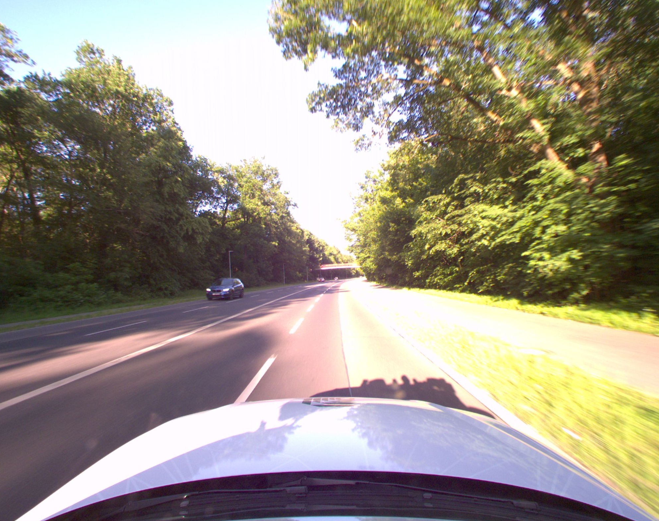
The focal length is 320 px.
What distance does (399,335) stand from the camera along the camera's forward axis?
27.5ft

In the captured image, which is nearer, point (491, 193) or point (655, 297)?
point (655, 297)

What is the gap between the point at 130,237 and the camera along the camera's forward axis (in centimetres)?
2824

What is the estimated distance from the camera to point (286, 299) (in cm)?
2320

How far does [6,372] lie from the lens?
5.30 metres

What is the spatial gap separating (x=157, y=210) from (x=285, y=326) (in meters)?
19.6

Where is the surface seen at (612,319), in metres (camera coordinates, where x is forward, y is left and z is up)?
(8.37, -7.31, -1.52)

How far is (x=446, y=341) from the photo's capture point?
7.19 meters

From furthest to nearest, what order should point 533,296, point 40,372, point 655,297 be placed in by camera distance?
point 533,296
point 655,297
point 40,372

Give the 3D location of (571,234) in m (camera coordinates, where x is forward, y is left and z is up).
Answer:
(11.61, -8.56, 0.88)

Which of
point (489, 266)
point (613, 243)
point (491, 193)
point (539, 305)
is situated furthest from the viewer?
point (489, 266)

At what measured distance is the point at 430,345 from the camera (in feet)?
22.8

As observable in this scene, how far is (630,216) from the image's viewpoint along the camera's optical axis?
1142cm

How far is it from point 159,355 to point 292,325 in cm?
445

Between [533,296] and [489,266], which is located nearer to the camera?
[533,296]

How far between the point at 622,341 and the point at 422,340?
3887mm

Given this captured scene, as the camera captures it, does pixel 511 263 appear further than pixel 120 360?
Yes

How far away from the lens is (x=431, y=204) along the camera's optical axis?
64.0 feet

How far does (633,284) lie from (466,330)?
5.72 metres

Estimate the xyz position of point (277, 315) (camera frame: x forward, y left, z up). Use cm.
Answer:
(1310, 219, -224)

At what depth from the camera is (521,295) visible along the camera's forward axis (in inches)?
563

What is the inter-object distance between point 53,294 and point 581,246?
2482 centimetres

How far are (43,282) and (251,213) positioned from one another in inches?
1158
